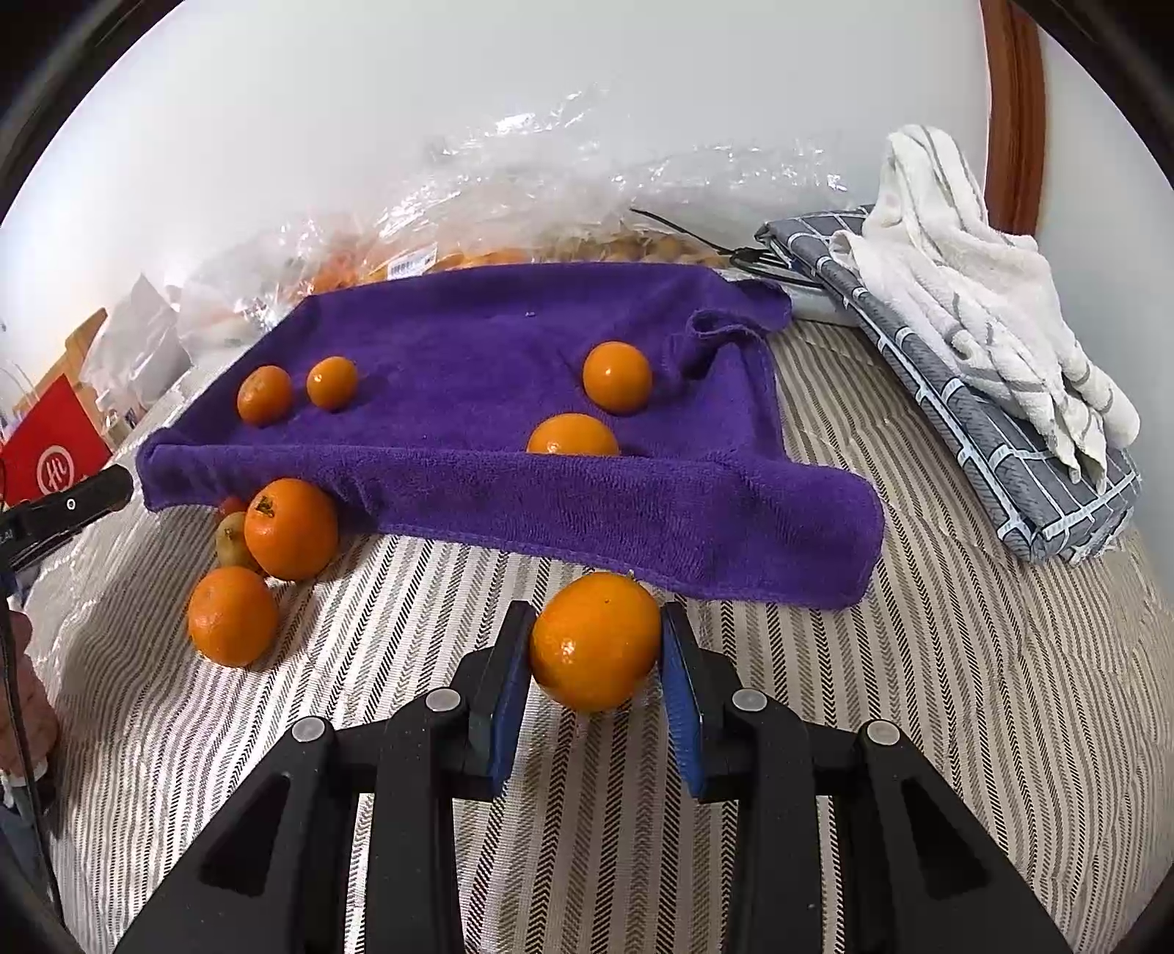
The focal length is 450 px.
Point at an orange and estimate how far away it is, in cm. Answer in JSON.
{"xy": [596, 641], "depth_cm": 9.8}
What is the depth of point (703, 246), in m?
0.335
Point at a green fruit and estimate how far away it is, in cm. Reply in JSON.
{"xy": [233, 540], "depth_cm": 14.5}
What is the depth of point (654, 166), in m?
0.273
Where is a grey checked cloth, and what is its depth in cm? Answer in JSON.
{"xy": [976, 412], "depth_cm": 15.6}
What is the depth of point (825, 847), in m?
0.083
